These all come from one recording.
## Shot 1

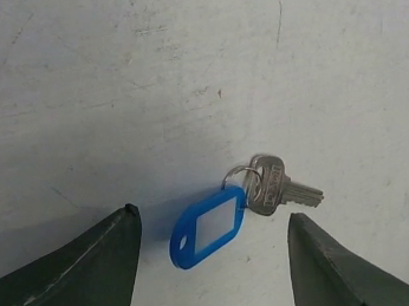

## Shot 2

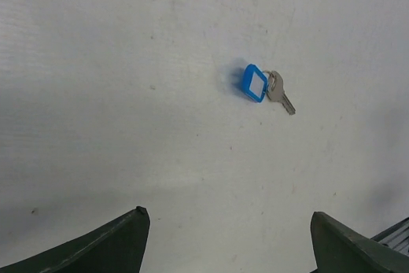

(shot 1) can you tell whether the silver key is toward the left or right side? Right
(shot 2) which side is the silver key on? Right
